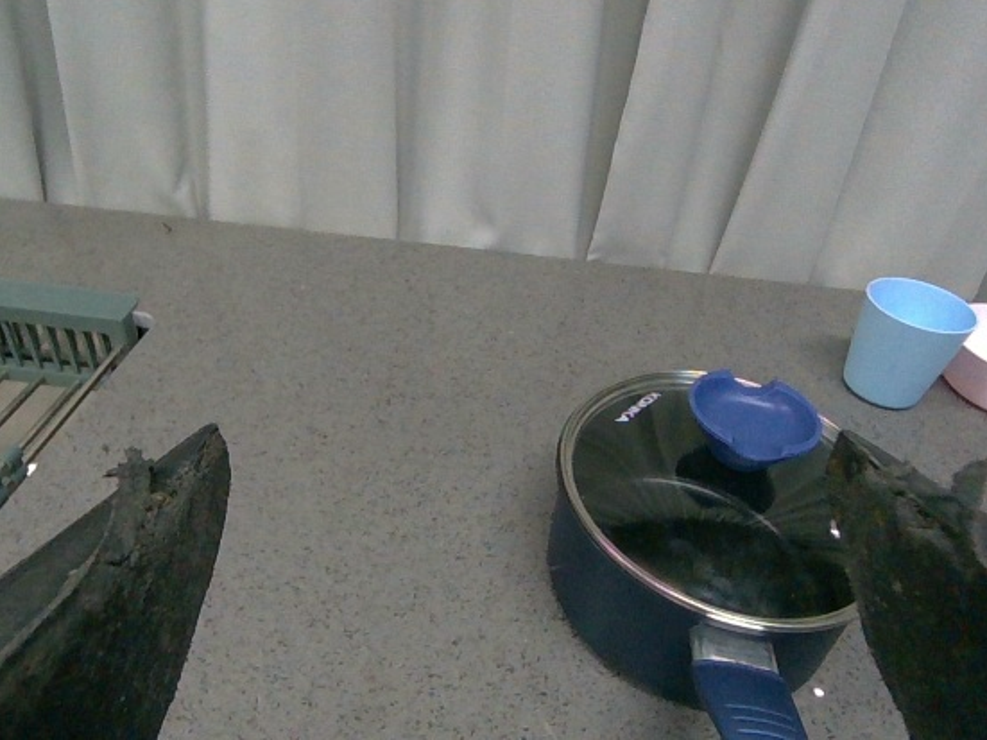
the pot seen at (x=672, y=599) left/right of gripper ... right
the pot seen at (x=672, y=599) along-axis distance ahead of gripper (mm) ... 127
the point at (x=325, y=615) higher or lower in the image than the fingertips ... lower
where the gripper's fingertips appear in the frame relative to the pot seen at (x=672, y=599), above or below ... above
